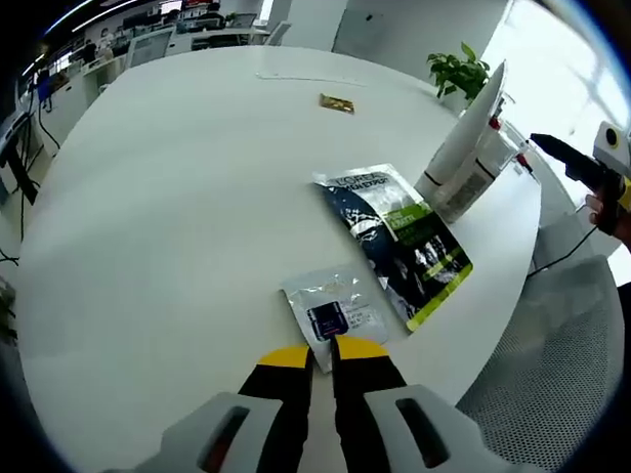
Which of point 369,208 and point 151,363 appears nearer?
point 151,363

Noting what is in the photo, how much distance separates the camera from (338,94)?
373 millimetres

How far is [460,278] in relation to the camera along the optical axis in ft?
0.590

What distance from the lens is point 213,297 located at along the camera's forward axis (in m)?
0.126

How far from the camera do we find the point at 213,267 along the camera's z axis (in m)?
0.137

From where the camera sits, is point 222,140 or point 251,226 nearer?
point 251,226

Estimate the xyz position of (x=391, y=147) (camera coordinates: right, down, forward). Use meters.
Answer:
(0.112, -0.130, 0.286)

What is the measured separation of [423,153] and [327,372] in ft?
1.125

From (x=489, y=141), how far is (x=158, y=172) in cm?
32.7

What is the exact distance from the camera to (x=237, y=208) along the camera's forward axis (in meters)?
0.167

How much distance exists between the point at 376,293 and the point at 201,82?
1.581ft

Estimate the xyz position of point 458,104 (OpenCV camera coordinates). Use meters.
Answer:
(0.638, -0.593, 0.680)

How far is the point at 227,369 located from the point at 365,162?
24.5 cm

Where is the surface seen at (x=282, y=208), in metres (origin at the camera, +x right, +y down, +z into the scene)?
(-0.028, -0.023, 0.177)

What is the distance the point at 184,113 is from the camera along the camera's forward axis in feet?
0.777

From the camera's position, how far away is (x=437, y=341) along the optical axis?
0.141 m

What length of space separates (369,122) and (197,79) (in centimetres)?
37.6

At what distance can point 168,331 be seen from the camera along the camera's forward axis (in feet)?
0.346

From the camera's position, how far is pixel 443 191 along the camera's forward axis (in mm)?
206

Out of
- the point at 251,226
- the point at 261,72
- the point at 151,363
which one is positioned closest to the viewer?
the point at 151,363

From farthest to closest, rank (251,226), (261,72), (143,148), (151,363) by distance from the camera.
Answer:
1. (261,72)
2. (143,148)
3. (251,226)
4. (151,363)

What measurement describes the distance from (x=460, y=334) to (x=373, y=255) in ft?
0.369

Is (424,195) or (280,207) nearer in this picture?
(280,207)
